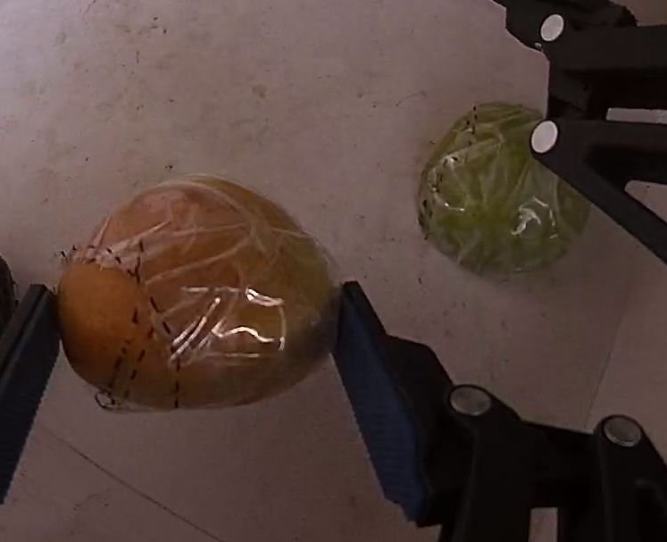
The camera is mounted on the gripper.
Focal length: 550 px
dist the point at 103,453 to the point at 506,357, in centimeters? My estimate is 13.2 centimeters.
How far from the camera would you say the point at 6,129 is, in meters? It's roughly 0.190 meters from the lens.
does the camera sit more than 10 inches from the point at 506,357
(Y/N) N
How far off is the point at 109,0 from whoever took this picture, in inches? Somewhere near 8.1 inches.
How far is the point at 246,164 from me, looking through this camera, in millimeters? Looks like 188 millimeters.
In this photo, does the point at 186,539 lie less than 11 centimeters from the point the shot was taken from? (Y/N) N
